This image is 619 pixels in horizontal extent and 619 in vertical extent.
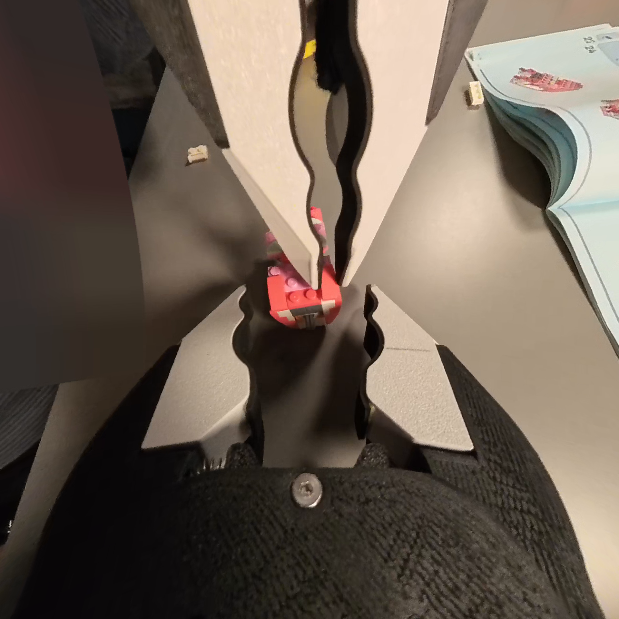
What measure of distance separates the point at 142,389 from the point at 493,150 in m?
0.26

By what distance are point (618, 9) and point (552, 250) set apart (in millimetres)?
281

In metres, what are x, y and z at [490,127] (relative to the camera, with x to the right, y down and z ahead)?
(0.140, -0.141, 0.201)

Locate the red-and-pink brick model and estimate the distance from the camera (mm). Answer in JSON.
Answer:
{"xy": [303, 301], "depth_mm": 120}

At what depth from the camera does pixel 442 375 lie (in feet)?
0.26

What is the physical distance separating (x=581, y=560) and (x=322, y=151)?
24.3cm

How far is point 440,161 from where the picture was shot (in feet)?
0.64

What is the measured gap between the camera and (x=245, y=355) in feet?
0.51

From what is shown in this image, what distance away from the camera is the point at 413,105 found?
0.251ft

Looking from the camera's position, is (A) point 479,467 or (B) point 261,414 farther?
(B) point 261,414

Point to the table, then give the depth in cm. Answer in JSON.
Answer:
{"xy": [469, 233], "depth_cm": 17.0}

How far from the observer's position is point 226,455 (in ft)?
0.23

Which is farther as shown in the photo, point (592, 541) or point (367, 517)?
point (592, 541)

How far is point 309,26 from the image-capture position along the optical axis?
100mm

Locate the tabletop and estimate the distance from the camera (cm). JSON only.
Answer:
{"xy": [435, 217], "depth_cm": 17.7}

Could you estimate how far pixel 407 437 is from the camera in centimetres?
6.3

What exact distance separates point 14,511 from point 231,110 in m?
0.36

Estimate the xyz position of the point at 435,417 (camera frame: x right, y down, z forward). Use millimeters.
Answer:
(33, 28, 67)

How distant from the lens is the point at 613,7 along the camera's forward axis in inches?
9.35

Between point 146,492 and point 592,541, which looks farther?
point 592,541
